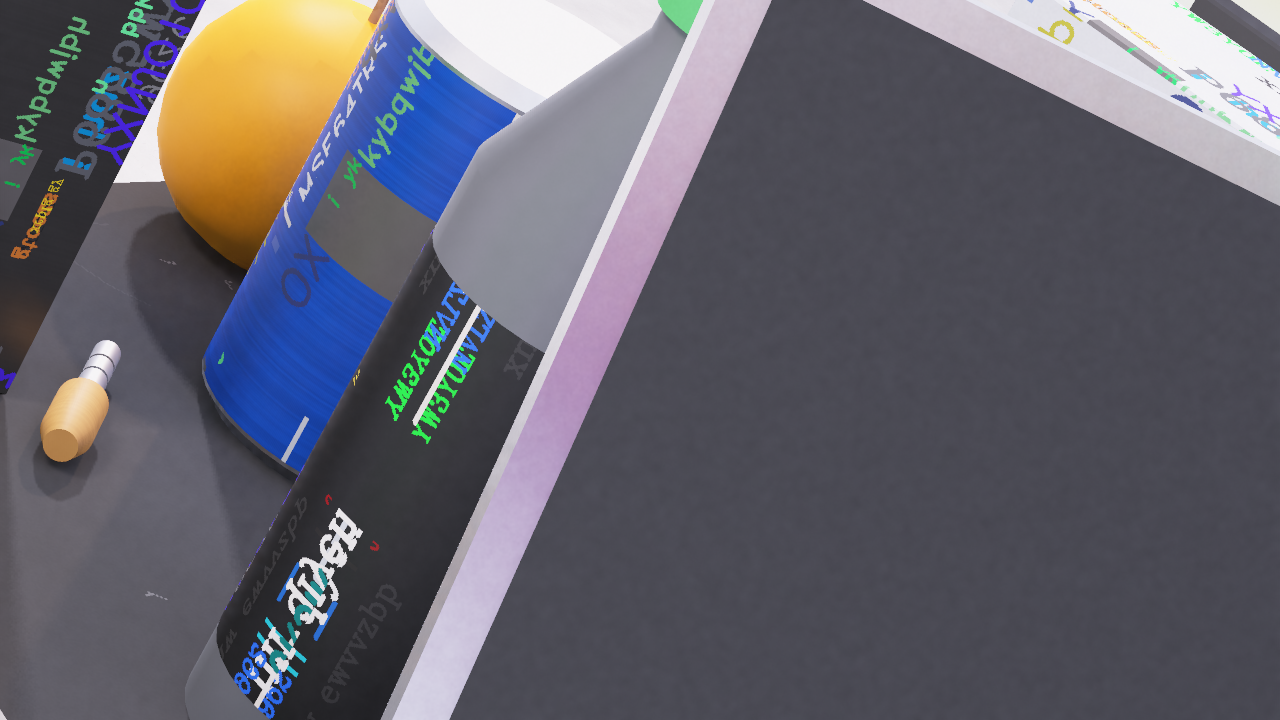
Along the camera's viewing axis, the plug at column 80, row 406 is 789 millimetres out.
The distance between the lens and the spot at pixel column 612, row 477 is 622 millimetres.
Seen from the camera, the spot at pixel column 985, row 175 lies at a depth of 634 millimetres.
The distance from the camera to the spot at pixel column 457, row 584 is 617 millimetres.
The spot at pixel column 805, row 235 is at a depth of 627 millimetres.
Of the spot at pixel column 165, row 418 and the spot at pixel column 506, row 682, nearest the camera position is the spot at pixel column 506, row 682.
